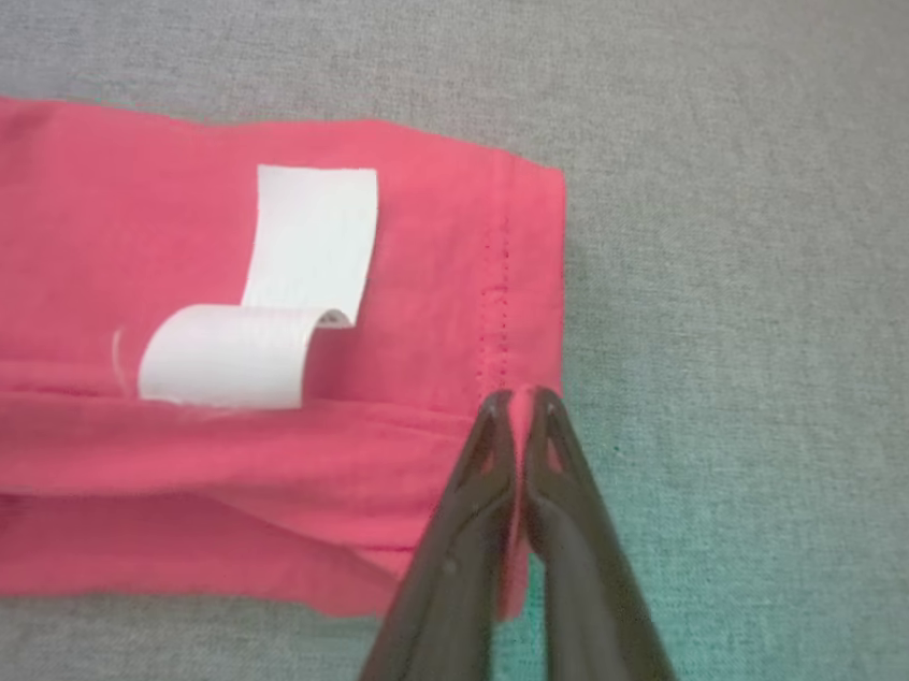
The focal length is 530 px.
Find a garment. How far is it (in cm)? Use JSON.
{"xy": [182, 505], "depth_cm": 11.0}
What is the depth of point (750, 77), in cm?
20.3
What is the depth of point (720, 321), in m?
0.157
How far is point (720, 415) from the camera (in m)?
0.146
